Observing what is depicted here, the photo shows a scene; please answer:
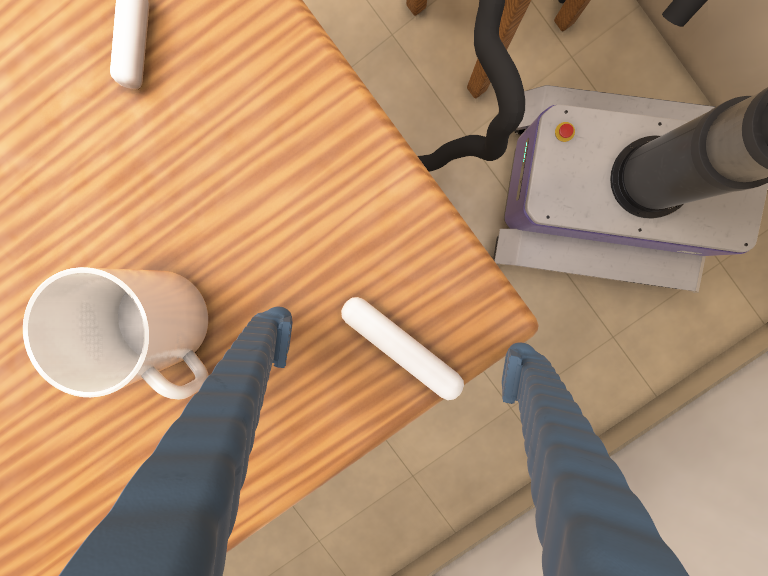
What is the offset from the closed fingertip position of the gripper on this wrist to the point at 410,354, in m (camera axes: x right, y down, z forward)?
(0.013, 0.005, 0.002)

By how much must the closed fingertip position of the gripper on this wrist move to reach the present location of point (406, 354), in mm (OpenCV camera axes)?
(10, 5, 2)

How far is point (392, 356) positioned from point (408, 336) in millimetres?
24

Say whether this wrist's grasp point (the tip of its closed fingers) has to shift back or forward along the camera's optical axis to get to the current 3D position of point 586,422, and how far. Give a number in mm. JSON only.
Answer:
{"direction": "back", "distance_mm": 155}

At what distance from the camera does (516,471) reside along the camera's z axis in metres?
1.081

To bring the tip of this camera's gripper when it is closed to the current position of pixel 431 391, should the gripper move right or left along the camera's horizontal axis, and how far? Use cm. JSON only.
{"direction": "right", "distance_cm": 3.7}

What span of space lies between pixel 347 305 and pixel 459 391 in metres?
0.132

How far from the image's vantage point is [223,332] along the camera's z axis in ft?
1.087

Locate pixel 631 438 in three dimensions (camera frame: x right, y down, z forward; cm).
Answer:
(74.8, 45.5, 98.2)

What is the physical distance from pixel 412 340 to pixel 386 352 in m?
0.027

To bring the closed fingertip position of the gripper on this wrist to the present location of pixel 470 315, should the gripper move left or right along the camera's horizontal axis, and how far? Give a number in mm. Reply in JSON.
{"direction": "right", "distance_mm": 74}

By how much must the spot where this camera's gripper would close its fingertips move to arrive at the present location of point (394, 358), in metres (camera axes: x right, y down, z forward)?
(-0.001, 0.010, 0.007)

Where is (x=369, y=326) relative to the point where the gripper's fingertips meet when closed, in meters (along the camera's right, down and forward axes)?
(-0.024, -0.021, 0.001)

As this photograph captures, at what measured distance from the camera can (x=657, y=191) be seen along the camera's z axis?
2.309 feet

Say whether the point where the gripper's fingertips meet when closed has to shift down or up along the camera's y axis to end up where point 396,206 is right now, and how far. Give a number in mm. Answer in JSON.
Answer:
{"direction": "up", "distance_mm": 136}

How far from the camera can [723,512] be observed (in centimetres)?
70.1

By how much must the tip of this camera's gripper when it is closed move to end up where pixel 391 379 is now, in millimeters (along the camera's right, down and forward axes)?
(-4, 36, 29)

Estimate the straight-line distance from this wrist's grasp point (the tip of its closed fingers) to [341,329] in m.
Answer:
0.063

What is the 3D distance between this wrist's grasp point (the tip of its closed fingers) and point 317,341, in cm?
8.4

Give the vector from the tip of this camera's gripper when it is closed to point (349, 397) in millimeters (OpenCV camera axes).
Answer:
(-46, 55, 32)
